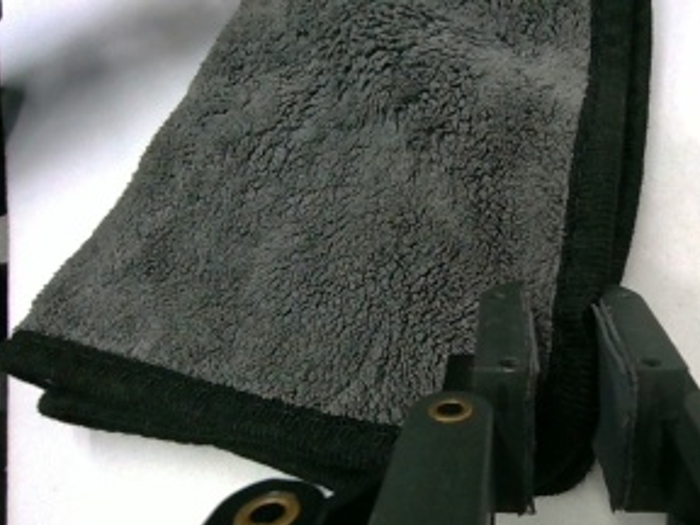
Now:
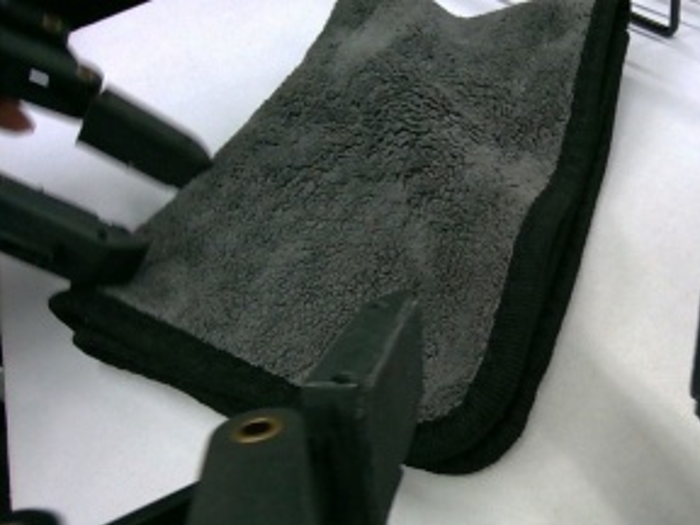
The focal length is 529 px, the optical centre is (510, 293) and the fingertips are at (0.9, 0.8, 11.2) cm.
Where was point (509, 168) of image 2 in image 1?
[532, 68]
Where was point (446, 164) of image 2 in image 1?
[448, 83]
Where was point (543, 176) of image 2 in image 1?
[578, 70]
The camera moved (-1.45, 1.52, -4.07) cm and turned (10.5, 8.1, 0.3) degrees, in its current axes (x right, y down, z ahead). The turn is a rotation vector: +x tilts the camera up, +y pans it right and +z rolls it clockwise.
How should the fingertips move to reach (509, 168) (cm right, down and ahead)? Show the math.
In image 1: (532, 68)
Lens distortion: small
Without the rotation = (532, 68) rotated by (-10.5, -8.1, -0.3) degrees = (457, 175)
Parallax in x = 457 - 509 = -52 px
Pixels from centre = 457 - 510 = -53 px
Depth = (focal length * move right - pixels from centre * move ahead) / parallax = (529 * (-1.45) - (-53) * (-4.07)) / (-52) = (-767.05 - 215.71) / (-52) = -982.76 / (-52) = 18.9 cm
Right of the camera = (x - centre x) * depth / focal length = (509 - 510) * 18.9 / 529 = 0.0 cm
Down from the camera = (y - centre y) * depth / focal length = (168 - 293) * 18.9 / 529 = -4.5 cm
From the fingertips = (right, down, depth) - fingertips = (0.0, -4.5, 18.9) - (0.9, 0.8, 11.2) = (-0.9, -5.3, 7.7) cm
Between the fingers? no
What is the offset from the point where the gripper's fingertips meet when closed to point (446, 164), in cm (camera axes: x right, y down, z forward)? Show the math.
In image 1: (448, 83)
Lens distortion: small
Without the rotation = (448, 83) rotated by (-10.5, -8.1, -0.3) degrees = (375, 185)
Parallax in x = 375 - 446 = -71 px
Pixels from centre = 375 - 510 = -135 px
Depth = (focal length * move right - pixels from centre * move ahead) / parallax = (529 * (-1.45) - (-135) * (-4.07)) / (-71) = (-767.05 - 549.45) / (-71) = -1316.5 / (-71) = 18.5 cm
Right of the camera = (x - centre x) * depth / focal length = (446 - 510) * 18.5 / 529 = -2.2 cm
Down from the camera = (y - centre y) * depth / focal length = (164 - 293) * 18.5 / 529 = -4.5 cm
From the fingertips = (right, down, depth) - fingertips = (-2.2, -4.5, 18.5) - (0.9, 0.8, 11.2) = (-3.1, -5.3, 7.3) cm
Between the fingers? no
